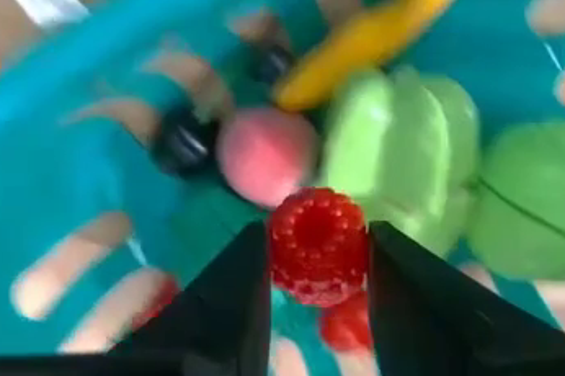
Which is nearer to bumping into the bottom border of the picture: the pink ball or the red raspberry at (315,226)?
the red raspberry
To get the pink ball sharp after focusing on the red raspberry, would the focus have to move closer in?
no
Suppose someone stood far beyond both objects, looking straight back toward the camera. Which would be farther from them, the pink ball or the red raspberry?
the red raspberry
